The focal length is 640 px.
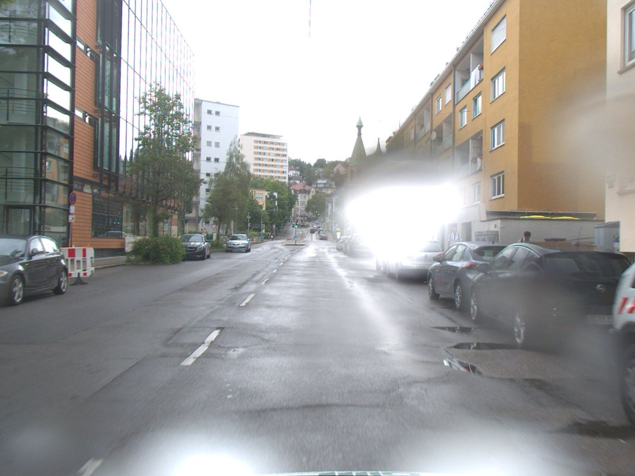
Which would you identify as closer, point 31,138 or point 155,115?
point 31,138

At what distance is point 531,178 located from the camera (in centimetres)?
3325

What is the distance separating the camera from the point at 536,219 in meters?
26.2

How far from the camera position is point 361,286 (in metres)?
18.2

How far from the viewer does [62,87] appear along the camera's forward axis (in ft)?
98.1

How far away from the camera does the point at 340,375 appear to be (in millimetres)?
6871

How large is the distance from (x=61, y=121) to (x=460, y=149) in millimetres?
29673

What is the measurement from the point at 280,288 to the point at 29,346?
8.96 meters

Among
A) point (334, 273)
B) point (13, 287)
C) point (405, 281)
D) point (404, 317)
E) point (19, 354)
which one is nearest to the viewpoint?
point (19, 354)

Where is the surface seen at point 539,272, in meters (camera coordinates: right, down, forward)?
(3.07, 0.45, 8.76)

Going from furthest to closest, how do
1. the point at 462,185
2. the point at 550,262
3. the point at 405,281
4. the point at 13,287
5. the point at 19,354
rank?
the point at 462,185, the point at 405,281, the point at 13,287, the point at 550,262, the point at 19,354

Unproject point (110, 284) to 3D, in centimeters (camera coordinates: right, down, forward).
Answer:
(-552, 117, 1731)

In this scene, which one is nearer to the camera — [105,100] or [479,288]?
[479,288]

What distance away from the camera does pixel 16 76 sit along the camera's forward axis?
2791 cm

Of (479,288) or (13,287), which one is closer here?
(479,288)

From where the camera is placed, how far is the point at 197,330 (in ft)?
31.9

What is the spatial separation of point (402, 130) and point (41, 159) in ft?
173

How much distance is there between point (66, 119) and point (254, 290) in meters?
18.3

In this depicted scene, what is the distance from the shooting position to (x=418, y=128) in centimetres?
6727

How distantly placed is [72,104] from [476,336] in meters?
25.7

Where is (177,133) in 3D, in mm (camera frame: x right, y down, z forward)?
(-7023, -5028, 32397)

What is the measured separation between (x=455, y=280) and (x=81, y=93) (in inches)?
927

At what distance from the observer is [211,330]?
9.76m
